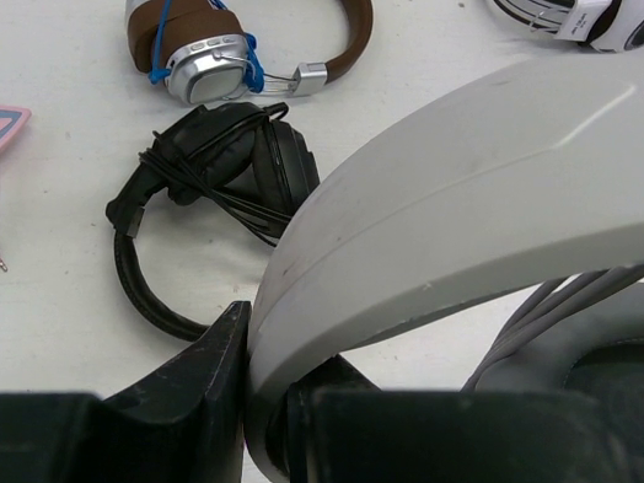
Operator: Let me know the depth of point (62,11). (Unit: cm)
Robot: 41.7 cm or so.
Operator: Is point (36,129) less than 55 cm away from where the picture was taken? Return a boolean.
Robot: True
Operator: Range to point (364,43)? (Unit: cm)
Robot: Depth: 44.4 cm.
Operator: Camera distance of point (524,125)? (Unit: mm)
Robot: About 70 mm from the camera.
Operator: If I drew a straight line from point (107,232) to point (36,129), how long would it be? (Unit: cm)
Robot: Around 10.8 cm, point to point.
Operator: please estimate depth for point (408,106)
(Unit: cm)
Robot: It's roughly 46.9 cm from the lens.
